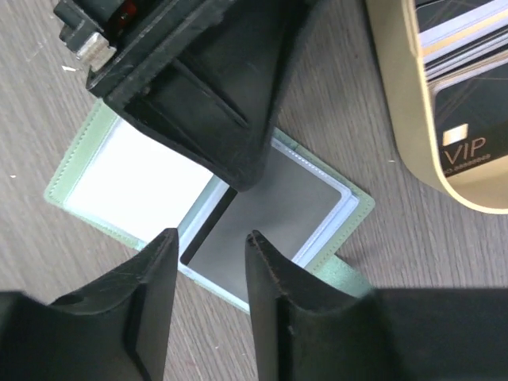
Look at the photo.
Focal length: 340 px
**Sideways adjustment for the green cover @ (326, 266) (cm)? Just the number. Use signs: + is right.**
7.1

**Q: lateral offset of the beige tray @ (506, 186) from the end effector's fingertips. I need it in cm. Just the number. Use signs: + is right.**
14.4

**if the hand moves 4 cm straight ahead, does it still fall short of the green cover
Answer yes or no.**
no

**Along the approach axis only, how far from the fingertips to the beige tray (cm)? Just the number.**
2.6

